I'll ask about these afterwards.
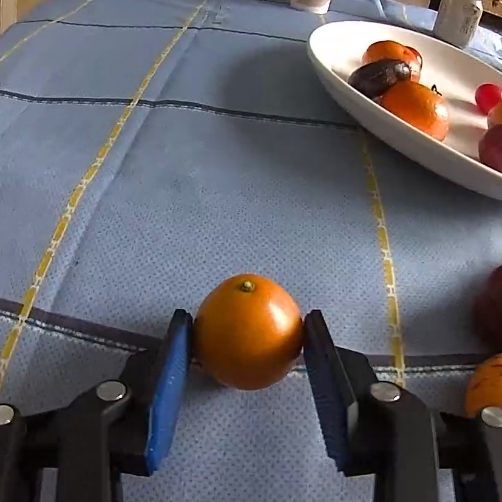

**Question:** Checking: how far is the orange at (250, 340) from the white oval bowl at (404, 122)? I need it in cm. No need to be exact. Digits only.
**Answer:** 14

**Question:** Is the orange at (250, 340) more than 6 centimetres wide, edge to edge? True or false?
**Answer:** False.

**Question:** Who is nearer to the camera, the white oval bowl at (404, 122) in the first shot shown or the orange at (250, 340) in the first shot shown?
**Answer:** orange

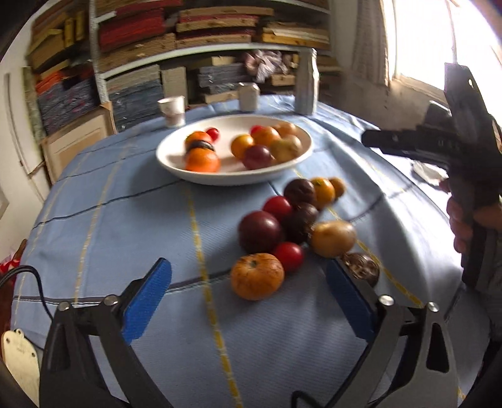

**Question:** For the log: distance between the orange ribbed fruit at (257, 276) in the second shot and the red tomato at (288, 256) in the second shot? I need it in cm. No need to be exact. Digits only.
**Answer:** 3

